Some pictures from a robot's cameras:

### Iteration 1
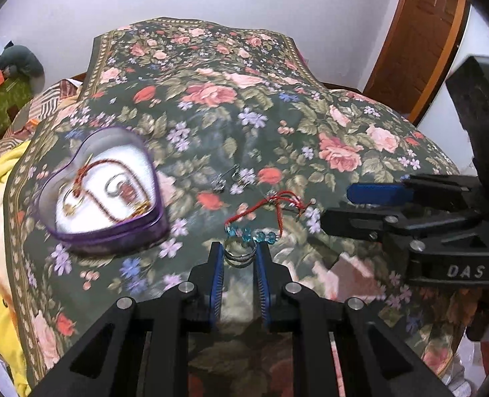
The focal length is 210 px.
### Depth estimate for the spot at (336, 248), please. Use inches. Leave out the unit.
5.7

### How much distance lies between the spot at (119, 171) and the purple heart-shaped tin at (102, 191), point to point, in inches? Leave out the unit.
0.8

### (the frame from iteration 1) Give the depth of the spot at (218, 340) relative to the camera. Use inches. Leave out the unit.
3.8


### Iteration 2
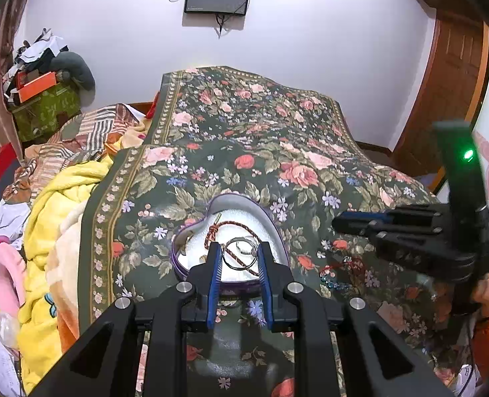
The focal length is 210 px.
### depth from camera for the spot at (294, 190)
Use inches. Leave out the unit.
10.0

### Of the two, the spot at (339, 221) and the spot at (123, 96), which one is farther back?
spot at (123, 96)

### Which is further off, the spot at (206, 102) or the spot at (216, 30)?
spot at (216, 30)


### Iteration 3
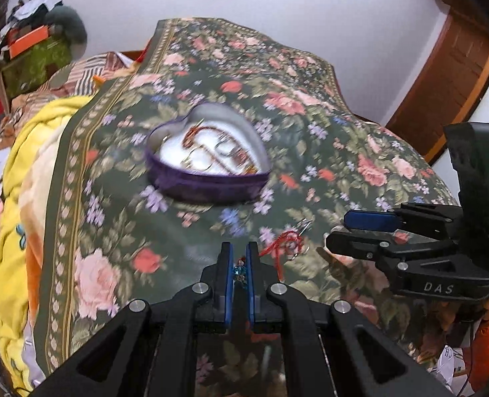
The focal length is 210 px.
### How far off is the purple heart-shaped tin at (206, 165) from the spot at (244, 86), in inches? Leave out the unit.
6.4


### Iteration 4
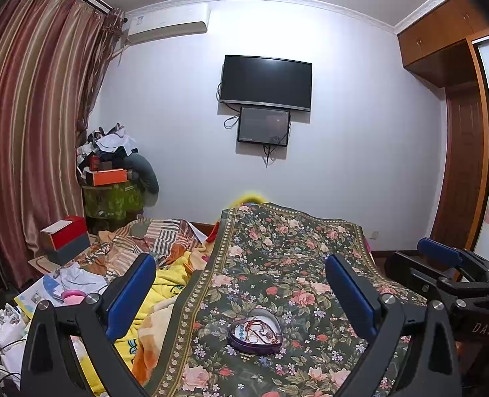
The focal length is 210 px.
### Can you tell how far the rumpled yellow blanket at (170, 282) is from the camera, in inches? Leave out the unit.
20.6

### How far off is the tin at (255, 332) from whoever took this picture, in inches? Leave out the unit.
12.5

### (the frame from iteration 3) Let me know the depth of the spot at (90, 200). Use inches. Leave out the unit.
5.5


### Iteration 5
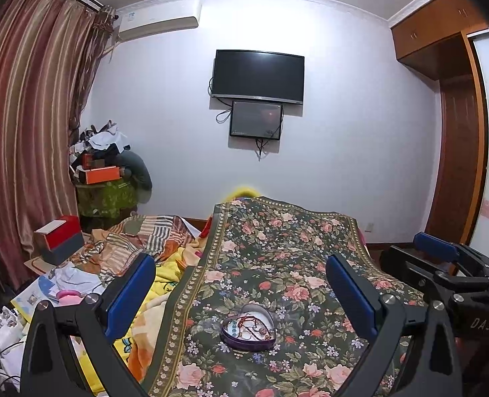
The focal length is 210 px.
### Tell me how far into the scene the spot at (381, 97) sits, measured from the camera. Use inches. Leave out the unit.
56.1

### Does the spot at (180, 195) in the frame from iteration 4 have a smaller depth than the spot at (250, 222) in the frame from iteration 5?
No.

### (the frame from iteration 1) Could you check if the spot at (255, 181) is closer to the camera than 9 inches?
Yes.

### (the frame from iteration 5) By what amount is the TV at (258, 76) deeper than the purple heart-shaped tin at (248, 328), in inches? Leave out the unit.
42.7

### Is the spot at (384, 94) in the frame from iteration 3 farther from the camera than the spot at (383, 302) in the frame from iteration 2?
Yes.

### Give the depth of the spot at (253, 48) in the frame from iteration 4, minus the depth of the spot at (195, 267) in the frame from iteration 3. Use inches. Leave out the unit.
51.0

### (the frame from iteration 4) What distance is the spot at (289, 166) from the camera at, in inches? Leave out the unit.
64.6

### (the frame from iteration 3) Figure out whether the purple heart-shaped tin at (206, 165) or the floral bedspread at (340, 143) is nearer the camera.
purple heart-shaped tin

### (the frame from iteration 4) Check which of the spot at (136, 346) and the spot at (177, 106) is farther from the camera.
spot at (177, 106)

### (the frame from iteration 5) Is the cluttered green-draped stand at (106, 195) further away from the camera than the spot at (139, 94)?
No.

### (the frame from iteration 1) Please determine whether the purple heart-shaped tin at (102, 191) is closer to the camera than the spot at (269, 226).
Yes.

